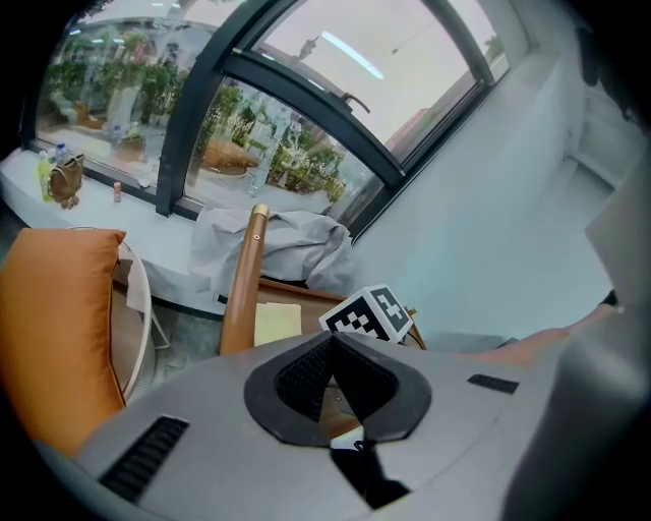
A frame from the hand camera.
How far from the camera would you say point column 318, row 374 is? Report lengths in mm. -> Approximately 86 mm.
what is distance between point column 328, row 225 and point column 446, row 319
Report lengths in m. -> Approximately 0.644 m.
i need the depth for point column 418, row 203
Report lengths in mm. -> Approximately 589 mm.
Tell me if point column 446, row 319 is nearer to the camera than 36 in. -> Yep.
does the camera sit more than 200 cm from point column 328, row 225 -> Nope.
